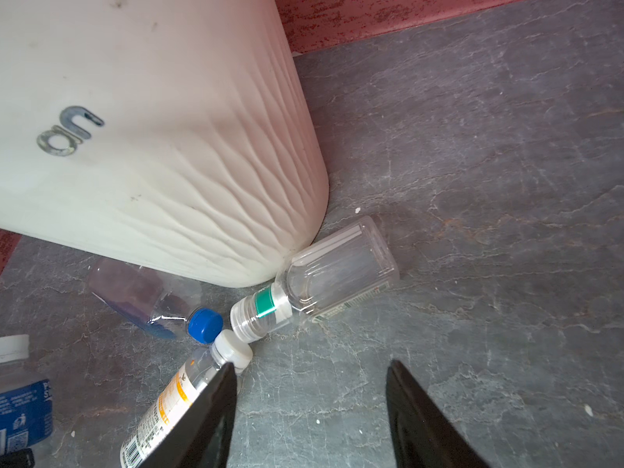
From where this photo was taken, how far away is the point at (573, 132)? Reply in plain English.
The estimated depth of the point at (573, 132) from the camera is 263 mm.
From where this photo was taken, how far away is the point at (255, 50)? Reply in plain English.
The estimated depth of the point at (255, 50) from the camera is 140 mm.
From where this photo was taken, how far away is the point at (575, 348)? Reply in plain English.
The estimated depth of the point at (575, 348) from the camera is 208 mm.
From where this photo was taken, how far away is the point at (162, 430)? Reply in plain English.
The estimated depth of the point at (162, 430) from the camera is 225 mm.
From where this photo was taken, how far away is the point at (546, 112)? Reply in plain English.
The estimated depth of the point at (546, 112) from the camera is 278 mm.
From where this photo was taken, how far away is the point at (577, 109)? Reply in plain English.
The estimated depth of the point at (577, 109) from the camera is 269 mm.
